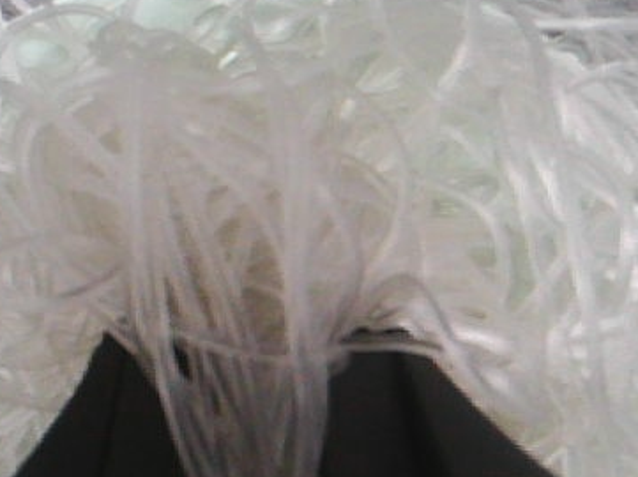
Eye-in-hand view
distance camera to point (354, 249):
11.6 cm
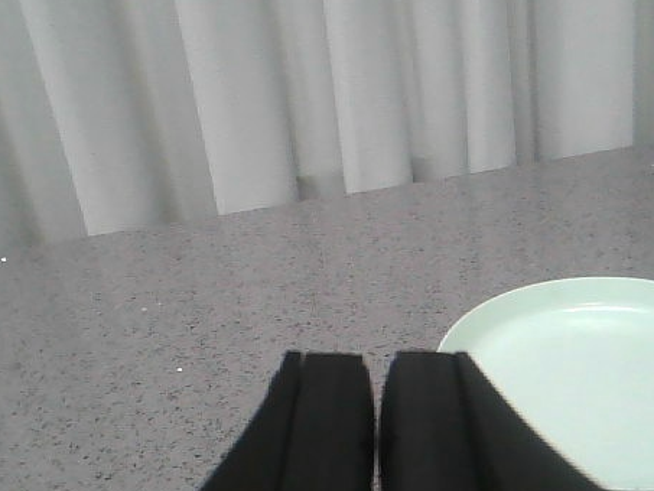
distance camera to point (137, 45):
69.1 cm
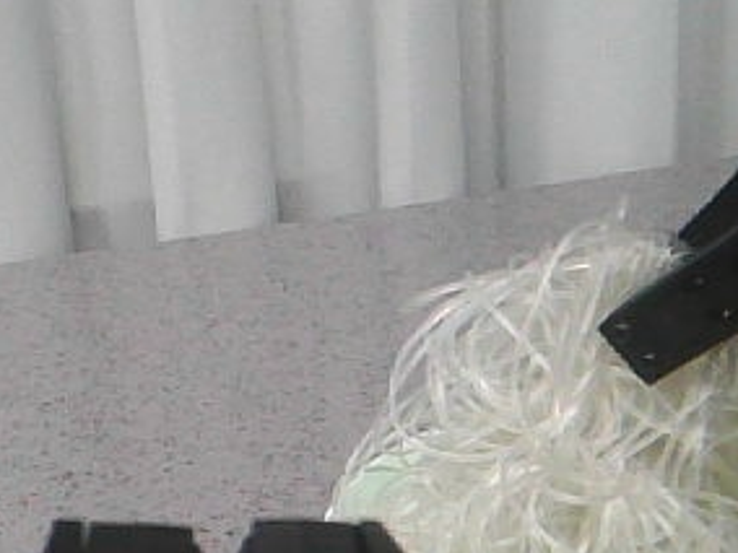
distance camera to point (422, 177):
73.9 cm
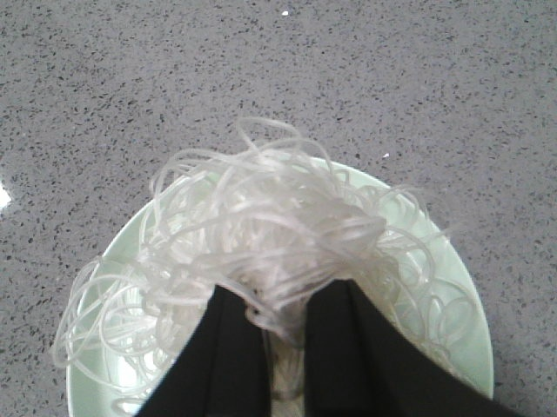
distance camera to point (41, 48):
28.8 cm
